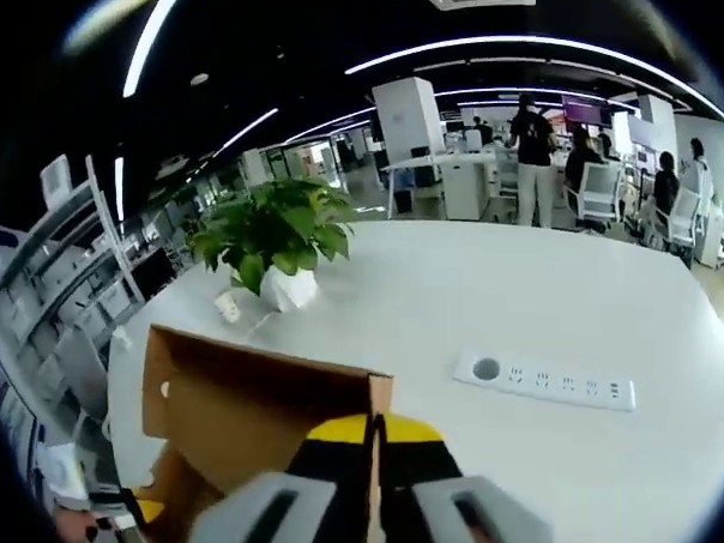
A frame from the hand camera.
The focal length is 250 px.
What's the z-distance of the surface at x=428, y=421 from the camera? It's 27.0cm away.
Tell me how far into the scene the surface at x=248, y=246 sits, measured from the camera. 45.8cm, roughly.
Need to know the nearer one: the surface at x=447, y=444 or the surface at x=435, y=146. The surface at x=447, y=444, I think.
